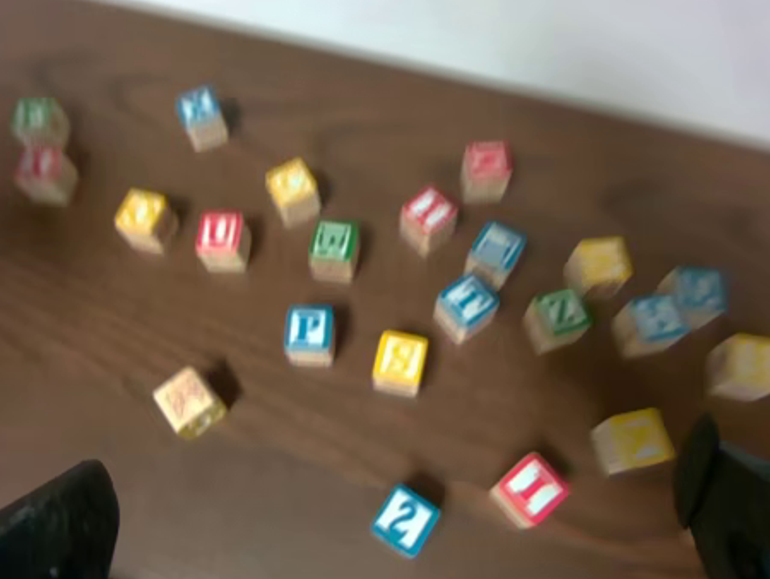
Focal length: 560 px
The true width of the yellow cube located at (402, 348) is 2.9 cm.
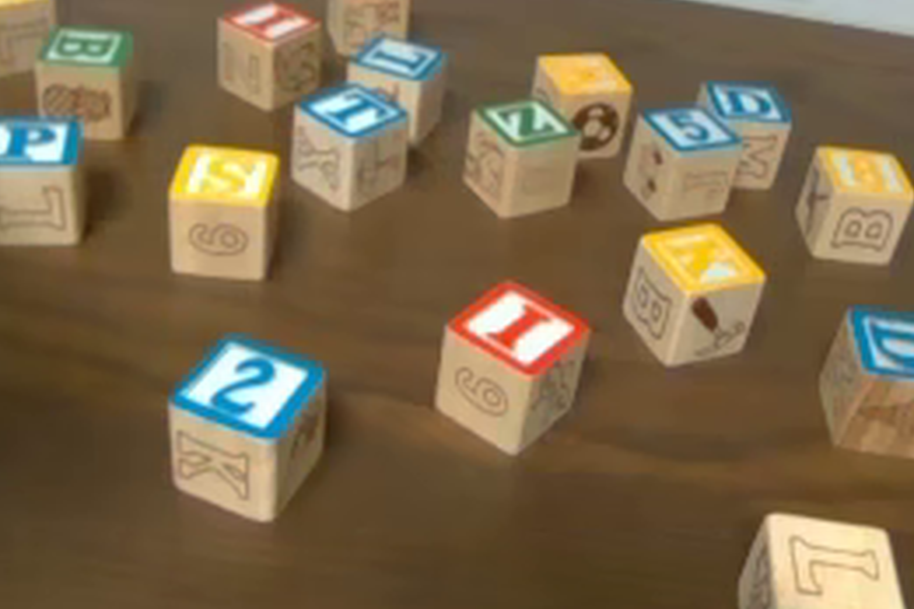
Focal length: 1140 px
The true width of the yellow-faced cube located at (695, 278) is 3.9 cm.
